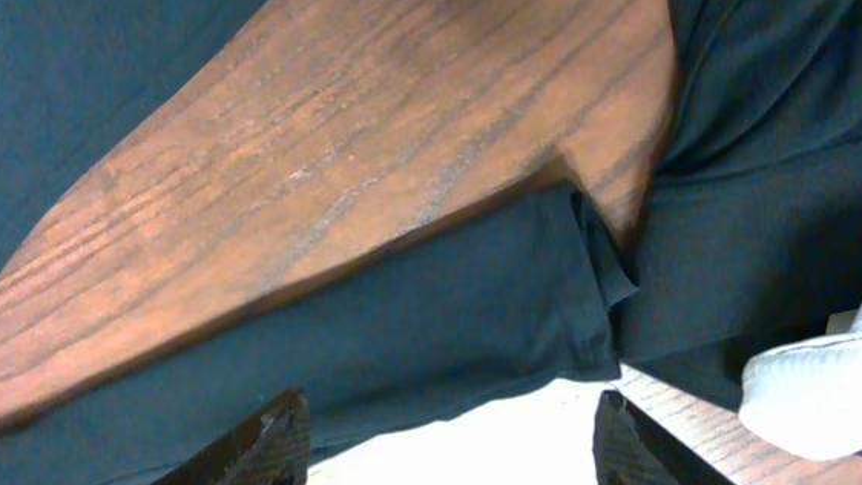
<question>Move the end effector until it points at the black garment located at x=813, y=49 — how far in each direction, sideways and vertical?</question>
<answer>Right: 11.4 centimetres and up: 6.3 centimetres</answer>
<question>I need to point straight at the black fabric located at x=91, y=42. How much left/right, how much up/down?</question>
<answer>Left: 14.9 centimetres and up: 6.3 centimetres</answer>
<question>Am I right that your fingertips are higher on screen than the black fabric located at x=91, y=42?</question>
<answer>No</answer>
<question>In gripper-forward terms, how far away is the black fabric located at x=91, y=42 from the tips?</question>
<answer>14.5 centimetres</answer>
